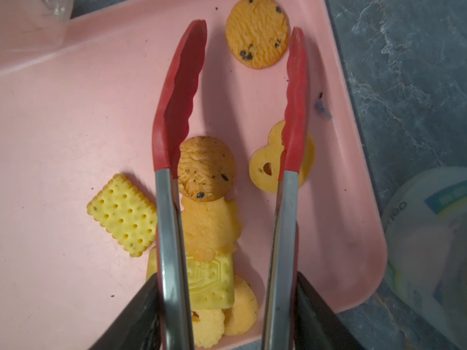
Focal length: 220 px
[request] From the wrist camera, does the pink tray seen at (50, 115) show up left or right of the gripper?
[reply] Should be left.
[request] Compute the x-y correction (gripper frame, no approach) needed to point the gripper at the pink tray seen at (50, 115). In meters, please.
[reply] Move the gripper 0.122 meters left and 0.052 meters up.
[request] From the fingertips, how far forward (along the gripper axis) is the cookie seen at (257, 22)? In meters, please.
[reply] 0.102 meters or so.
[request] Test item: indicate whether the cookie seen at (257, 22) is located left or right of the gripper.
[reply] Confirmed: right.
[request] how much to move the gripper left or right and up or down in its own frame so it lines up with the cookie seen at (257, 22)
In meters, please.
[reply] To line the gripper up with the cookie seen at (257, 22) in its own frame, it should move 0.018 meters right and 0.104 meters up.
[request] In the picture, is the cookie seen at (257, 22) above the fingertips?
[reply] Yes.
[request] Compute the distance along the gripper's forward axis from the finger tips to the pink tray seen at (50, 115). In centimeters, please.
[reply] Looks like 8.2 centimeters.
